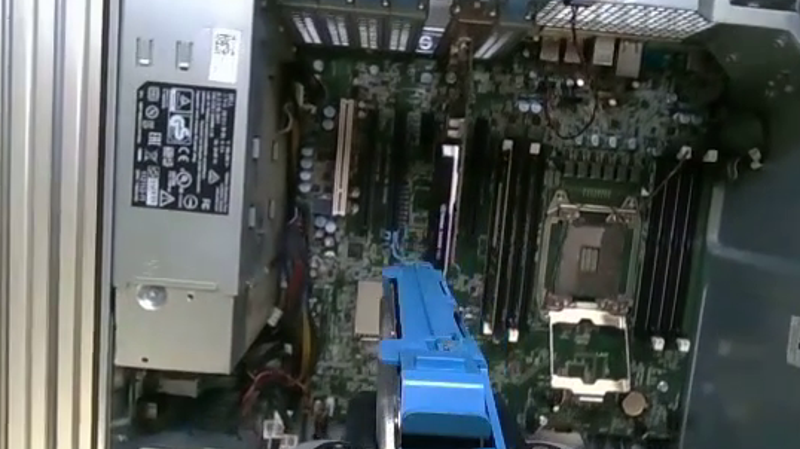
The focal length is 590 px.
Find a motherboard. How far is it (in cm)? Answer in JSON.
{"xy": [539, 173], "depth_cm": 44.7}
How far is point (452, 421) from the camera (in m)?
0.119
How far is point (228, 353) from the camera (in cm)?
31.4
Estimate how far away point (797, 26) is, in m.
0.311
